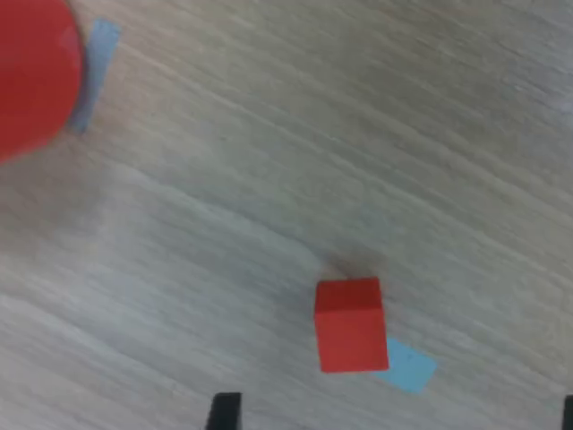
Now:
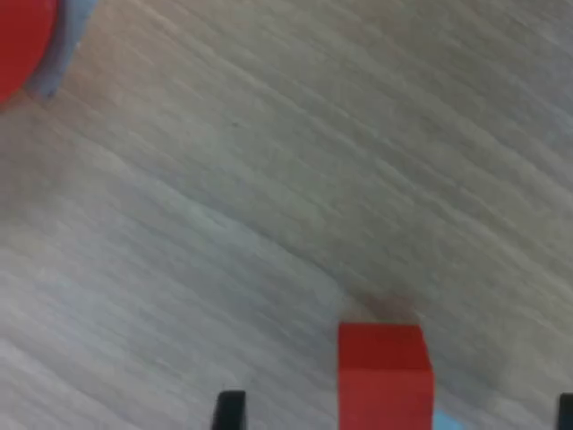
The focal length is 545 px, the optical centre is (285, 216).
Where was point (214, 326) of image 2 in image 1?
[223, 293]
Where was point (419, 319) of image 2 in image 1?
[377, 272]
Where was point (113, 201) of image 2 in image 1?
[137, 204]
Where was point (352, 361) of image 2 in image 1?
[325, 306]
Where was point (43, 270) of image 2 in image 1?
[89, 262]
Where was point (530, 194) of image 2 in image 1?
[447, 170]
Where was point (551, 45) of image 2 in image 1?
[447, 58]
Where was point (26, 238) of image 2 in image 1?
[74, 239]
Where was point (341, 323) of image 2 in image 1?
[319, 282]
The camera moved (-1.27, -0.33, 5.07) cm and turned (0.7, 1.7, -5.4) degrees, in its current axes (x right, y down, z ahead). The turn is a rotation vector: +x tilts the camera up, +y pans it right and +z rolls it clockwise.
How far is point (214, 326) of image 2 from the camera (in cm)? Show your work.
In image 1: (223, 293)
Lens distortion: small
Without the rotation = (223, 293) rotated by (-0.7, -1.7, 5.4) degrees = (199, 293)
Shift in y = 293 - 326 = -33 px
Pixels from centre = 293 - 216 = 77 px
Depth = (focal length * move down - pixels from centre * move ahead) / shift = (545 * (-0.33) - 77 * 5.07) / (-33) = (-179.85 - 390.39) / (-33) = -570.24 / (-33) = 17.3 cm
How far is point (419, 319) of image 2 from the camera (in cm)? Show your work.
In image 1: (377, 272)
Lens distortion: small
Without the rotation = (377, 272) rotated by (-0.7, -1.7, 5.4) degrees = (355, 286)
Shift in x = 355 - 419 = -64 px
Pixels from centre = 355 - 285 = 70 px
Depth = (focal length * move right - pixels from centre * move ahead) / shift = (545 * (-1.27) - 70 * 5.07) / (-64) = (-692.15 - 354.9) / (-64) = -1047.05 / (-64) = 16.4 cm
